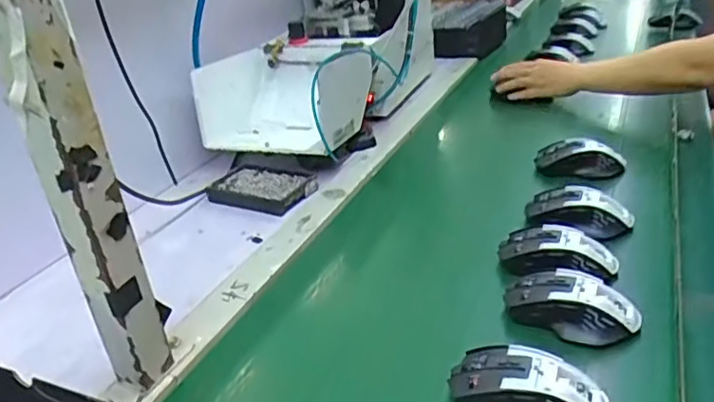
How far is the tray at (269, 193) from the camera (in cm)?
86.8
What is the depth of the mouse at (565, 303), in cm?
54.9
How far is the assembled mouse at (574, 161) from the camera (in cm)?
83.1
